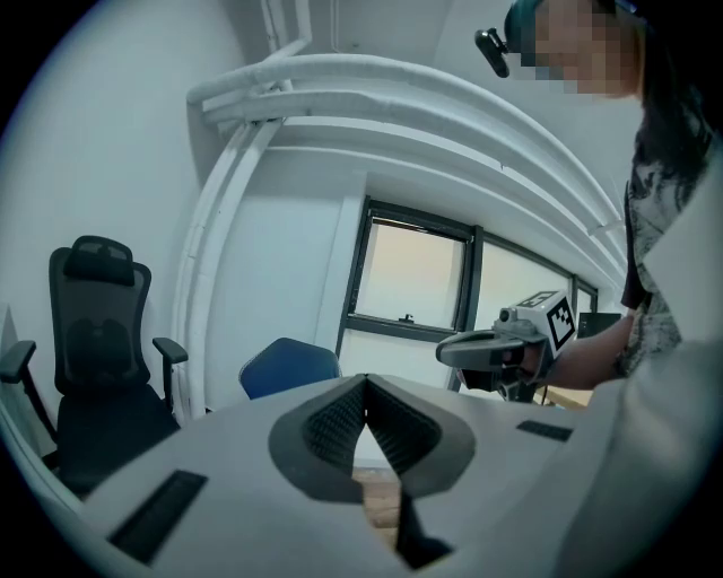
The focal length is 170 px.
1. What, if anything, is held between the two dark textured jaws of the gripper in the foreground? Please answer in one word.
Nothing
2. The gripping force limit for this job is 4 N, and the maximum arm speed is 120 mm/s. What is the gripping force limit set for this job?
The gripping force limit is 4 N.
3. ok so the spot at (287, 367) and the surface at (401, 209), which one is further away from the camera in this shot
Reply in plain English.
The more distant is the surface at (401, 209).
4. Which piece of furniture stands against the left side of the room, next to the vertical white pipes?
A black office chair
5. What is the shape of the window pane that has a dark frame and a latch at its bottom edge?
The window pane is roughly rectangular.
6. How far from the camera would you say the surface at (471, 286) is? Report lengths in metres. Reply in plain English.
Depth: 1.132m.
